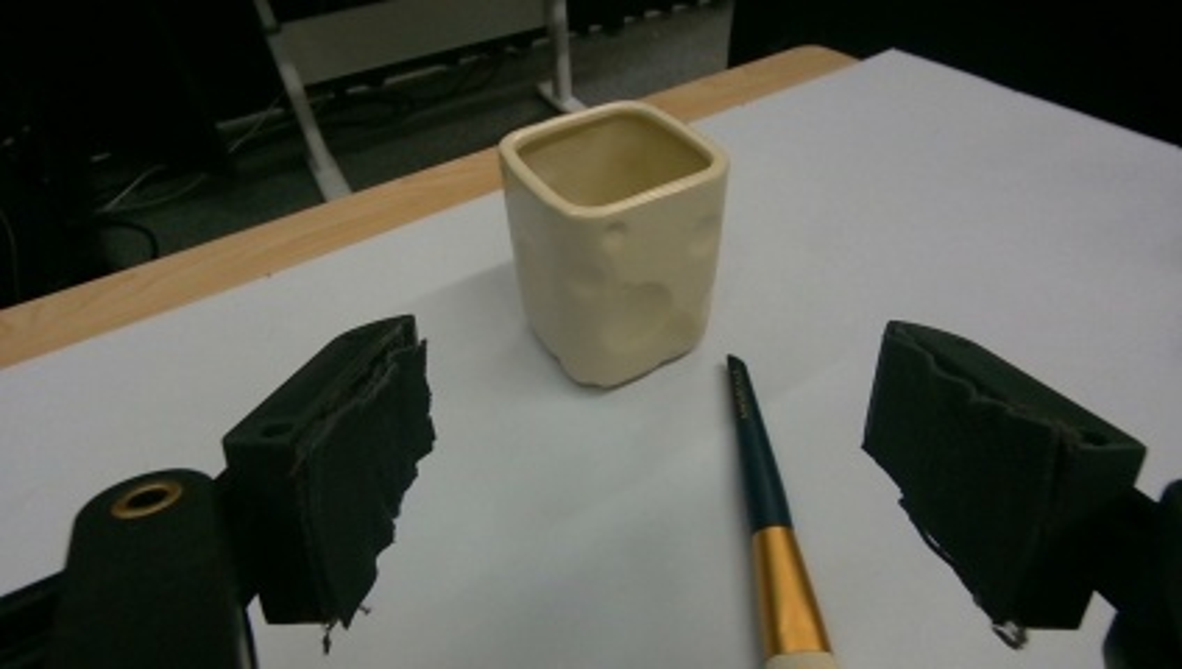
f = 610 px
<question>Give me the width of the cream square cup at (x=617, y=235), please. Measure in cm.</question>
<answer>Approximately 9.4 cm</answer>
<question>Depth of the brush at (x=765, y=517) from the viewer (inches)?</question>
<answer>Approximately 9.2 in</answer>
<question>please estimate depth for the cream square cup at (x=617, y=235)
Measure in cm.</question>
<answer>Approximately 23.2 cm</answer>
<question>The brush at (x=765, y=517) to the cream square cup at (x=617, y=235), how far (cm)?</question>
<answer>Approximately 12.3 cm</answer>
